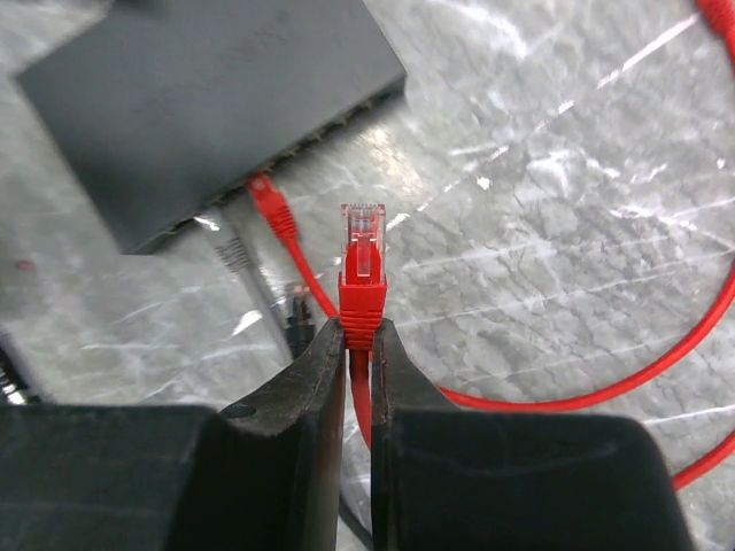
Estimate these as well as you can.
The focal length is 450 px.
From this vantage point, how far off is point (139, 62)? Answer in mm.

209 mm

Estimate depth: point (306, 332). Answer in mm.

222 mm

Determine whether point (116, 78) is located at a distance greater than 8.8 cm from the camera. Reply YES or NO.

YES

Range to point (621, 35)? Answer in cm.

22.7 cm

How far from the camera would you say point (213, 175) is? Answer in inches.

8.2 in

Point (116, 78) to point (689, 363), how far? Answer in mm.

316 mm

